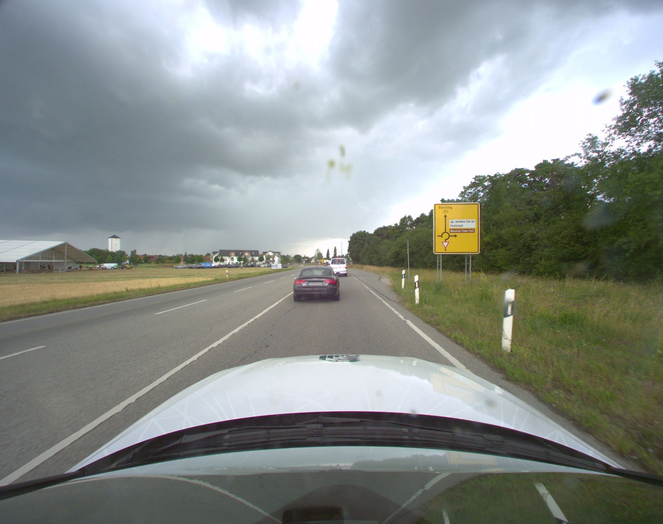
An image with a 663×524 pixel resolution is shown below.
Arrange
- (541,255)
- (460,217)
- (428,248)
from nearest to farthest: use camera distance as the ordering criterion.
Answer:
(460,217) < (541,255) < (428,248)

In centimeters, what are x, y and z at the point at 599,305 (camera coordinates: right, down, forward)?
(674, 114, 635)

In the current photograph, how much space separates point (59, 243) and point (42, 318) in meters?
82.9

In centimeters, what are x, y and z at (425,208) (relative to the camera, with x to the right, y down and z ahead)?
(526, -299, 1457)

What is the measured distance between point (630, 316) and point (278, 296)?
35.9ft

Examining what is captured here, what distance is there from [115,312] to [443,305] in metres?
11.0

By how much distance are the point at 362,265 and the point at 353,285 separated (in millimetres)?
43041

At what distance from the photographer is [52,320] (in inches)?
288

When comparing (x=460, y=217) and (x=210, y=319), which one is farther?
(x=460, y=217)

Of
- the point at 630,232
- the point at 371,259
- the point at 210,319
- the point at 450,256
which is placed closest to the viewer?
the point at 210,319

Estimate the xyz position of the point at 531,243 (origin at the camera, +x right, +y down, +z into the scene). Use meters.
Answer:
(13.30, -1.13, 16.85)

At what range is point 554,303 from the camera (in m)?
7.09

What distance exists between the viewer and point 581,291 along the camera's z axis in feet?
29.2

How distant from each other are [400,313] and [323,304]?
2.83 metres

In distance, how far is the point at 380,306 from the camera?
8291 millimetres

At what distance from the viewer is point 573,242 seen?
13878 mm

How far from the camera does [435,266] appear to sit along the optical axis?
2914 cm

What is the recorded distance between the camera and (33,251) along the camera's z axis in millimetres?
56706

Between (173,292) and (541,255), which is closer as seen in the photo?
(173,292)

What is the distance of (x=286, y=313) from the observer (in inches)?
292

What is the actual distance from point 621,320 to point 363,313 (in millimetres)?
5771

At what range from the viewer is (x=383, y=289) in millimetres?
13301

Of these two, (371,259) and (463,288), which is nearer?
(463,288)
